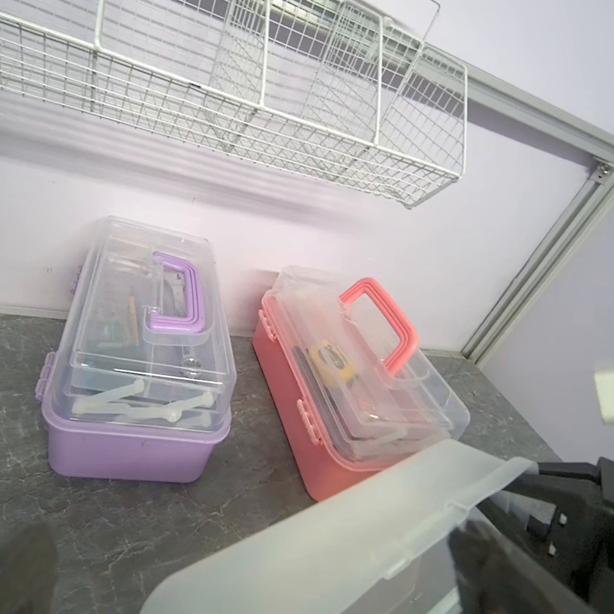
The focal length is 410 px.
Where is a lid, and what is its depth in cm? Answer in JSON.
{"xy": [389, 407], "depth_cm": 38.1}
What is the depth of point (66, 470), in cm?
35.4
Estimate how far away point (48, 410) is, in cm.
32.3
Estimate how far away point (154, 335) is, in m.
0.357
